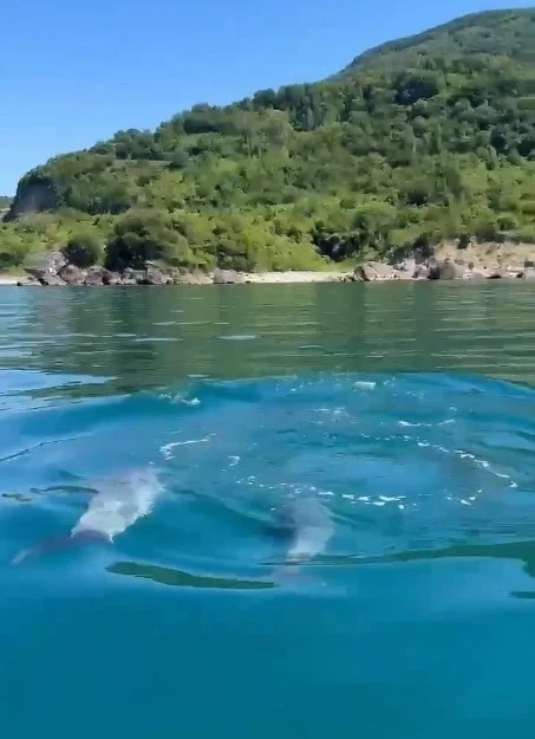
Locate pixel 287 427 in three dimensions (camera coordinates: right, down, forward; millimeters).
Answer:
(245, 706, 11453)

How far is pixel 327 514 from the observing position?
7.57m

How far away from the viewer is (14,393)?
48.4 feet

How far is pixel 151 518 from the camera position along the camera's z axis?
24.8ft

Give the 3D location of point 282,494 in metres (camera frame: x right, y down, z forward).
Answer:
(0.14, 1.11, 8.34)

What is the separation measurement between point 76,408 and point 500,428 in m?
5.59

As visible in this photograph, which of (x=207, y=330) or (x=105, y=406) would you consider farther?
(x=207, y=330)

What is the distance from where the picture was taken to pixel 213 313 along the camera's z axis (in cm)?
3562

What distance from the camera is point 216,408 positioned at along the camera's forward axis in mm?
12945

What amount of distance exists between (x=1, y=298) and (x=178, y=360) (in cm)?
3961

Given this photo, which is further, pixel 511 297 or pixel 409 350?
pixel 511 297

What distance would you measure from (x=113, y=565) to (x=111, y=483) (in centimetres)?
234

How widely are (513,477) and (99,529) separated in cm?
397

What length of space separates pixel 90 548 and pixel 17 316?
3172 centimetres

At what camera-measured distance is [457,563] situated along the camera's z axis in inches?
248

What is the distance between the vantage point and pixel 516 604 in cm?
554

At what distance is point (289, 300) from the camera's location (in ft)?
153

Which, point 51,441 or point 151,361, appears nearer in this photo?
point 51,441

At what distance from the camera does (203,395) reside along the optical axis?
13.6m

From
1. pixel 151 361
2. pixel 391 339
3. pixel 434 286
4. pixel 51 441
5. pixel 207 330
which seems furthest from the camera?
pixel 434 286

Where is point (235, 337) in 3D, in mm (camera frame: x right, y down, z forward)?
(-817, -817, 24062)

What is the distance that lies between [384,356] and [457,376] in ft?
14.0

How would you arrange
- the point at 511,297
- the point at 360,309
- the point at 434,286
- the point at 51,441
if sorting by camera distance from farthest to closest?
1. the point at 434,286
2. the point at 511,297
3. the point at 360,309
4. the point at 51,441
